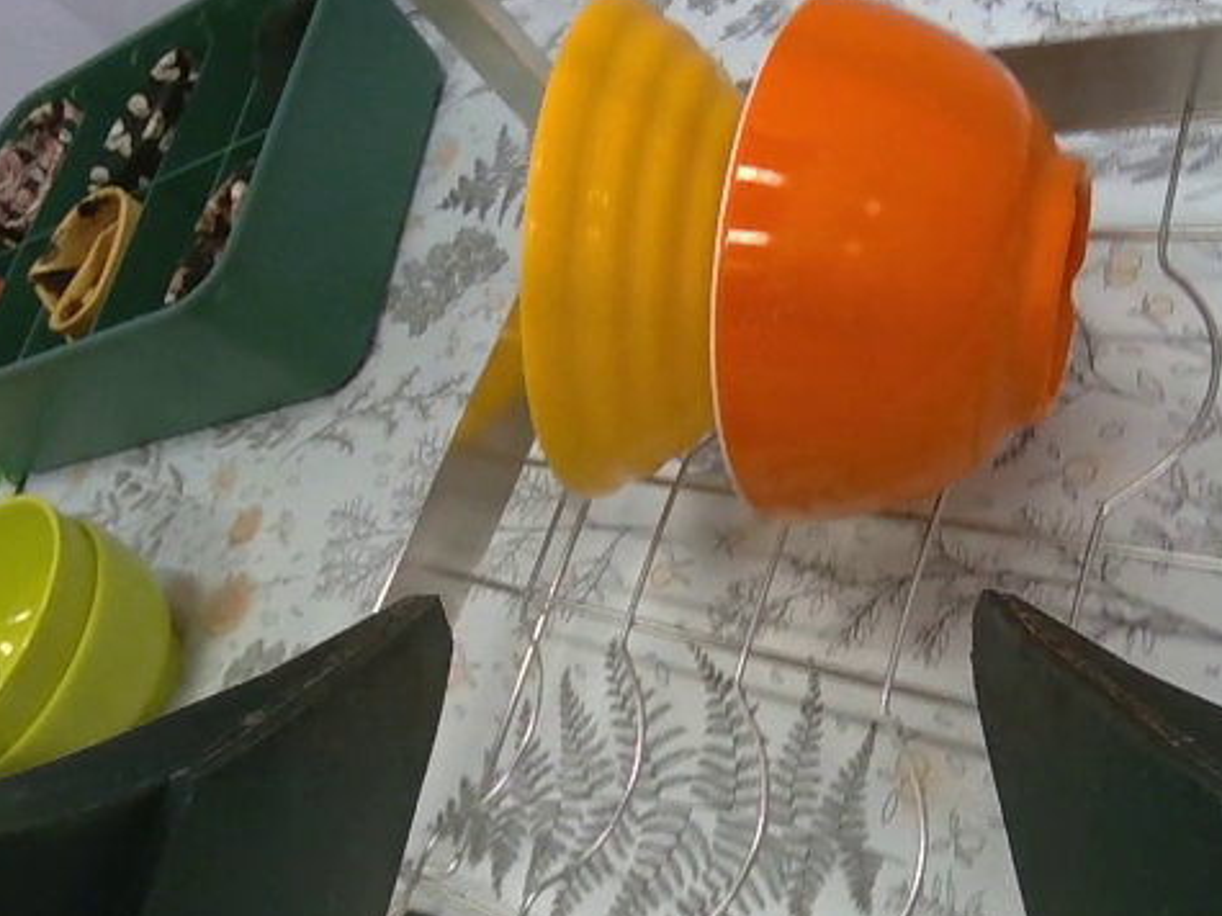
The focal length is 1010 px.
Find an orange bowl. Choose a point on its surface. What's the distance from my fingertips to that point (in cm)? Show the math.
Where the fingertips would meet: pixel (706, 620), depth ~ 14.9 cm
Orange bowl: pixel (901, 245), depth ~ 18.7 cm
Ahead = object depth - fingertip depth = 18.7 - 14.9 = 3.8 cm
Right of the fingertips ~ 3.6 cm
Down from the fingertips ~ -6.4 cm
Straight-line distance = sqrt(ahead**2 + right**2 + down**2) = sqrt(3.8**2 + 3.6**2 + (-6.4)**2) = 8.3 cm
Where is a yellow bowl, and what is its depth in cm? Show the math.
Location: (639, 124)
Edges: (603, 493), (647, 4)
Span in the image = sqrt((647 - 603)**2 + (493 - 4)**2) = 491 px
Real span ~ 11.2 cm
Depth = focal length * real span / span in the image = 1010 * 11.2 / 491 = 23.0 cm
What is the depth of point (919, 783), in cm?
26.4
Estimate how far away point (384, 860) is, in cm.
12.2
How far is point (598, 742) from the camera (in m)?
0.318
